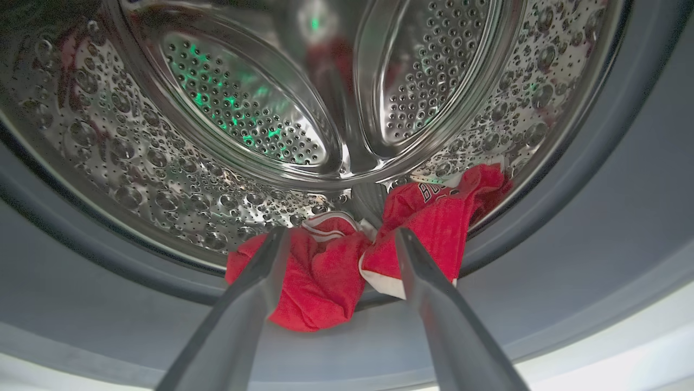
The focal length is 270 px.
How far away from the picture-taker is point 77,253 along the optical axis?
141 millimetres

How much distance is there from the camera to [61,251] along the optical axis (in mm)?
134

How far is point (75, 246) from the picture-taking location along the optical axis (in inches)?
5.62

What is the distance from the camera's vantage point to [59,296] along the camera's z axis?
0.122 m

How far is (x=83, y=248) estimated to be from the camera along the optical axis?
0.146 metres

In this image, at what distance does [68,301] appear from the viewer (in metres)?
0.125
